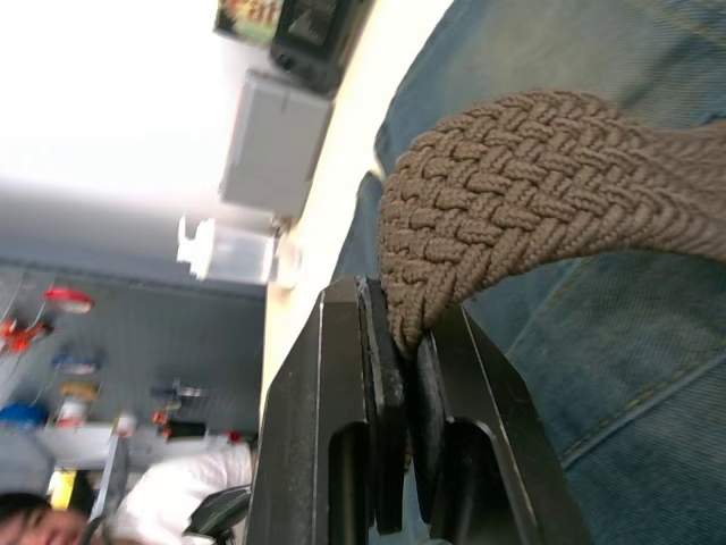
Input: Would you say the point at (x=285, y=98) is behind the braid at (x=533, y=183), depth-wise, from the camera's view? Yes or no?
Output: Yes.
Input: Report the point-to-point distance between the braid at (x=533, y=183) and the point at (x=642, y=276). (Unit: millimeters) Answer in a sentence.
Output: The real-world distance between the braid at (x=533, y=183) and the point at (x=642, y=276) is approximately 103 millimetres.
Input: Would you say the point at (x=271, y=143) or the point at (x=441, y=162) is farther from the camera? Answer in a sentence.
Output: Of the two, the point at (x=271, y=143) and the point at (x=441, y=162), the farther is the point at (x=271, y=143).
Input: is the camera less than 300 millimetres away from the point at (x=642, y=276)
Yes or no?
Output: Yes.
